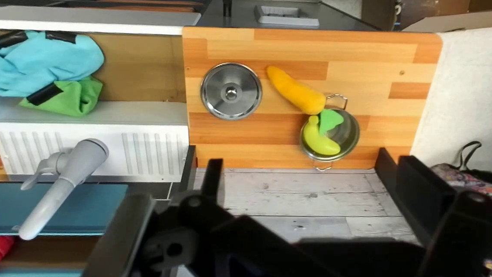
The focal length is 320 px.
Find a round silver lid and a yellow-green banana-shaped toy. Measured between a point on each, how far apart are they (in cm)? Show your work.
Round silver lid: at (240, 79), depth ≈ 48.9 cm
Yellow-green banana-shaped toy: at (320, 140), depth ≈ 50.8 cm
Offset across the image ≈ 15.8 cm
Depth offset = 50.8 - 48.9 = 1.9 cm
Straight-line distance = sqrt(offset across the image^2 + depth offset^2) = sqrt(15.8^2 + 1.9^2) = 15.9 cm
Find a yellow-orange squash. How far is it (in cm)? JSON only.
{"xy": [296, 91], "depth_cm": 46.6}
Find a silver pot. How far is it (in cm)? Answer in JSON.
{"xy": [349, 130], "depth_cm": 51.9}
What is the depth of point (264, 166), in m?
0.579
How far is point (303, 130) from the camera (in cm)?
51.3
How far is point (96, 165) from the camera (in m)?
0.510
